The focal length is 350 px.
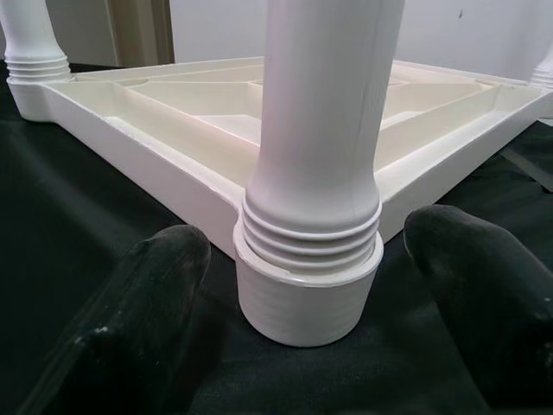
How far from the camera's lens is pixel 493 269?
0.214 feet

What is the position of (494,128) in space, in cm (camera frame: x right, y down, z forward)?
(15.1, -5.0, 23.8)

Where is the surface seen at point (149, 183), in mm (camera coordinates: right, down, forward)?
(-67, -9, 184)

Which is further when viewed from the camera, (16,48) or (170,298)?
(16,48)

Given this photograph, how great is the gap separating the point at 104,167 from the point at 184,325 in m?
0.196

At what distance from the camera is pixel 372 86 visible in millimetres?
83

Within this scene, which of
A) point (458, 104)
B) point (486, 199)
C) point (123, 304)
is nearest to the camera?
point (123, 304)

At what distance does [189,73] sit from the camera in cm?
35.0

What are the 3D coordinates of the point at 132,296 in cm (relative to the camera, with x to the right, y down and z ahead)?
(-2.6, 1.7, 6.2)

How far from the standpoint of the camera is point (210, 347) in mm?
116

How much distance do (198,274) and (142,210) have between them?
0.118 m

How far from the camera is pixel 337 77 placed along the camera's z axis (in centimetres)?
7.8

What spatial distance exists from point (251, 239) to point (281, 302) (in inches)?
0.85

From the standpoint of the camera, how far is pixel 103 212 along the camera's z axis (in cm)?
19.4

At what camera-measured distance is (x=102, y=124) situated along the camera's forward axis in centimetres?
20.6

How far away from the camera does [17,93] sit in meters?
0.303

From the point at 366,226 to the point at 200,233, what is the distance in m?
0.047

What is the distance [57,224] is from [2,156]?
130mm

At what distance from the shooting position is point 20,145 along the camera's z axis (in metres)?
0.284

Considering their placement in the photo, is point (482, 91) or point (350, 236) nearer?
point (350, 236)

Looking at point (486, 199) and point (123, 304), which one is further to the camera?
point (486, 199)

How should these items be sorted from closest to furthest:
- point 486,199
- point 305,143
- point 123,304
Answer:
1. point 123,304
2. point 305,143
3. point 486,199

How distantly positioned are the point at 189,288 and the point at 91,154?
0.746ft
